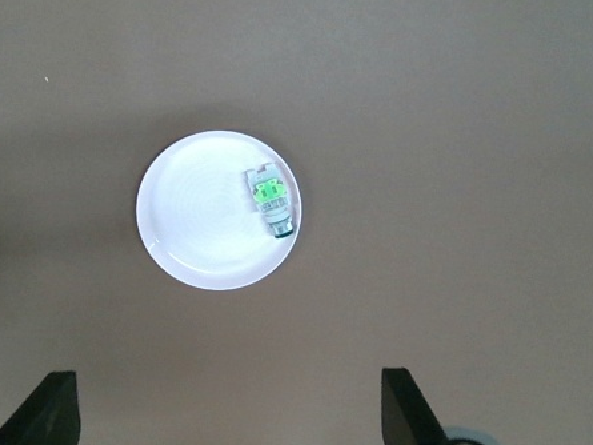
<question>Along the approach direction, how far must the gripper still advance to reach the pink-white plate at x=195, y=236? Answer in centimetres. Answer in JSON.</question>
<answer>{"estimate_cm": 42.8}</answer>
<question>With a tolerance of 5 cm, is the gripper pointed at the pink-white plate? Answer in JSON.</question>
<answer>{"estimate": false}</answer>
